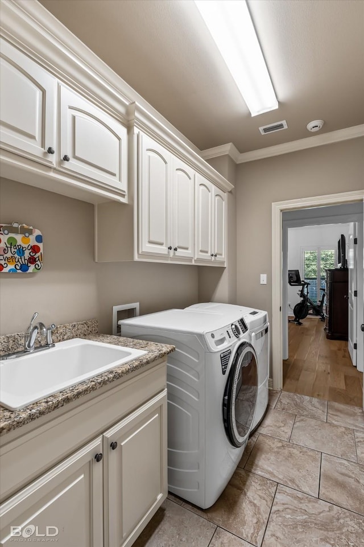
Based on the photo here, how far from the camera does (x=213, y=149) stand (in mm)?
2844

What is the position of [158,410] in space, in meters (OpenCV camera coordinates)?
(-0.12, 0.68, 1.38)

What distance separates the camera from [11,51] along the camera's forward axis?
1.03m

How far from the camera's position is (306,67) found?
1.75 meters

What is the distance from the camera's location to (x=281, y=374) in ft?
9.62

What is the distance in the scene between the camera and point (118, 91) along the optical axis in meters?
1.55

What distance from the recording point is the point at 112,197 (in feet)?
5.01

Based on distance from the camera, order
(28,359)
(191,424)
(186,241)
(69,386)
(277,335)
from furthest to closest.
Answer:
1. (277,335)
2. (186,241)
3. (191,424)
4. (28,359)
5. (69,386)

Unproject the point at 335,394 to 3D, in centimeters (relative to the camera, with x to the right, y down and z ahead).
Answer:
(162, 127, 289)

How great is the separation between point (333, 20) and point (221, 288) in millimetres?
2108

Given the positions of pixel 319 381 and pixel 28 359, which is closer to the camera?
pixel 28 359

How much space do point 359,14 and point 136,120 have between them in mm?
1256

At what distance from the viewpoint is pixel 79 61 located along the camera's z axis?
1.25 m

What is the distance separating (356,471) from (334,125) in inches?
106

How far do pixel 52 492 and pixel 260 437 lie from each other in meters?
1.75

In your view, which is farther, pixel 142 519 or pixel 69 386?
pixel 142 519

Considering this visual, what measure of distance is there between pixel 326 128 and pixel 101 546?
3.19 m

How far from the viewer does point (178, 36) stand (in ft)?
4.95

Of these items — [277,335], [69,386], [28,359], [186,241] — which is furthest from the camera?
[277,335]

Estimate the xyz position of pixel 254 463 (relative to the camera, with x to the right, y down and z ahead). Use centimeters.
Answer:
(49, 129, 187)

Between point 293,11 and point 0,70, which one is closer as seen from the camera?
point 0,70

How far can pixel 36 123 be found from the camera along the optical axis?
1104mm

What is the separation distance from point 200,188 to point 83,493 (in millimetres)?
2097
